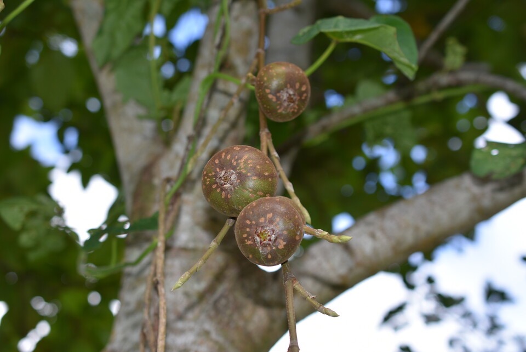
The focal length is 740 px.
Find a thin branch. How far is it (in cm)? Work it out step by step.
Location: (285, 177)
Opposite edges: (259, 134), (308, 222)
Apparent size = √((308 − 259)² + (222 − 134)²) = 101 px
True size ≈ 4.3 cm
Distance = focal length × true size ÷ apparent size = 740 × 4.3 ÷ 101 = 31.5 cm
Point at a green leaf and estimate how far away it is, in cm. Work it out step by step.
Location: (369, 38)
Opposite edges: (303, 28), (415, 47)
Apparent size = √((415 − 303)² + (47 − 28)²) = 114 px
True size ≈ 6.3 cm
Distance = focal length × true size ÷ apparent size = 740 × 6.3 ÷ 114 = 40.9 cm
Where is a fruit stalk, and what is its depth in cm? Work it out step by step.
Location: (205, 255)
Opposite edges: (173, 290), (234, 220)
Apparent size = √((234 − 173)² + (290 − 220)²) = 93 px
True size ≈ 3.5 cm
Distance = focal length × true size ÷ apparent size = 740 × 3.5 ÷ 93 = 27.8 cm
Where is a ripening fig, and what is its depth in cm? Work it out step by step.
Location: (238, 179)
Opposite edges: (203, 193), (273, 164)
Apparent size = √((273 − 203)² + (193 − 164)²) = 76 px
True size ≈ 3.1 cm
Distance = focal length × true size ÷ apparent size = 740 × 3.1 ÷ 76 = 30.2 cm
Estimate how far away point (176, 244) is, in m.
0.477
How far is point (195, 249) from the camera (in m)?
0.477
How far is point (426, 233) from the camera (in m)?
0.532
